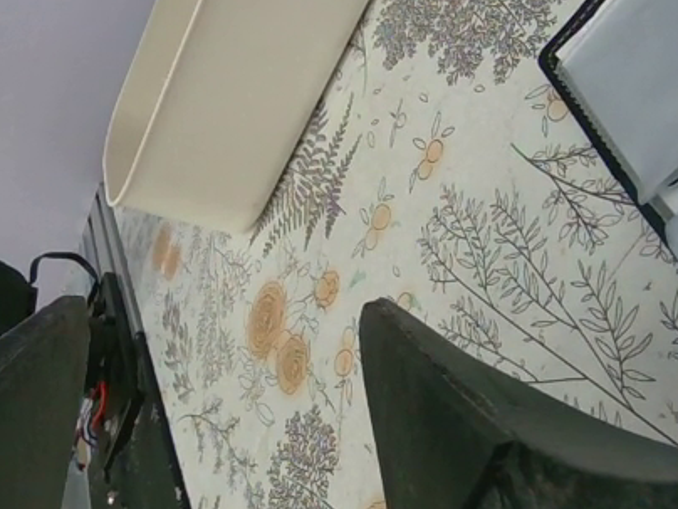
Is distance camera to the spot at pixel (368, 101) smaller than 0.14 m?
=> No.
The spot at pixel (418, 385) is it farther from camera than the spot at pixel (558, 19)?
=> No.
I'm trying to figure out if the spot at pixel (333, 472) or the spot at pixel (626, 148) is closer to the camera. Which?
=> The spot at pixel (626, 148).
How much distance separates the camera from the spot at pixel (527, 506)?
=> 0.071 m.
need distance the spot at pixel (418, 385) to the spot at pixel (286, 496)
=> 0.227 m.
